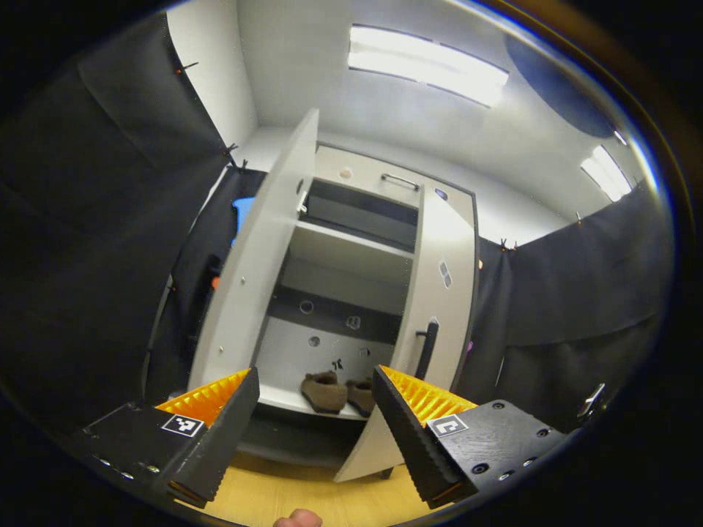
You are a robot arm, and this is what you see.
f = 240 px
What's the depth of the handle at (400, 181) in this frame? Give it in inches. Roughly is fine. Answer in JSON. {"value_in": 25}
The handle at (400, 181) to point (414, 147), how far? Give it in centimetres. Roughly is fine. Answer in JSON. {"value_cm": 216}
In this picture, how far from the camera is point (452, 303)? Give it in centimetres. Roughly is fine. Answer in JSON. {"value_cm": 49}
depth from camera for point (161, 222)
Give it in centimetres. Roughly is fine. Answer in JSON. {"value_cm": 74}
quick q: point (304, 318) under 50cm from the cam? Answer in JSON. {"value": false}
